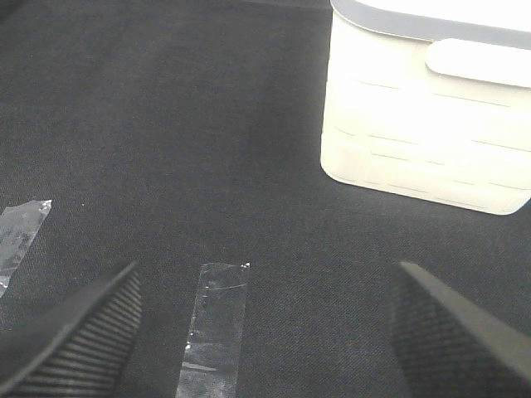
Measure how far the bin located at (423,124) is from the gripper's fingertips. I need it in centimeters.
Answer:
29
